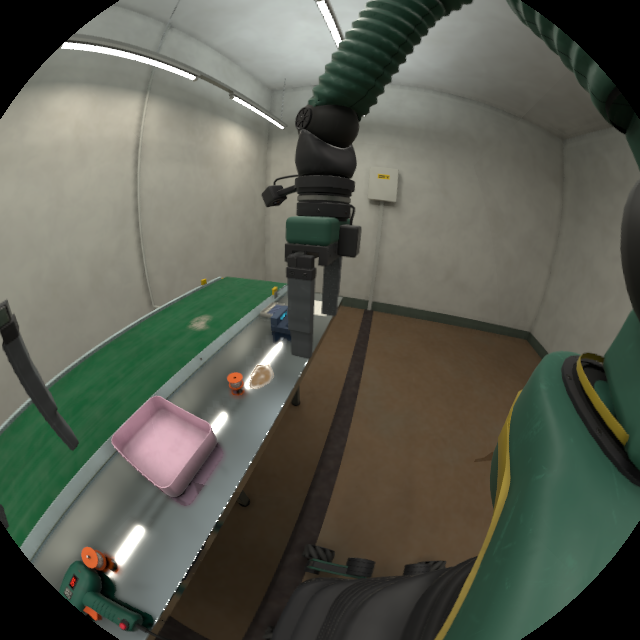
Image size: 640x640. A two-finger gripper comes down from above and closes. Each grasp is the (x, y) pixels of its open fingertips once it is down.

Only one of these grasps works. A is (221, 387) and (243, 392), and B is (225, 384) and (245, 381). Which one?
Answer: B

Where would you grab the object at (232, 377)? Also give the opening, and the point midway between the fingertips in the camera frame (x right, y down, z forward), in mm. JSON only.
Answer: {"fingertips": [[224, 385], [247, 380]], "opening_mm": 55, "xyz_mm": [-192, 145, 483]}

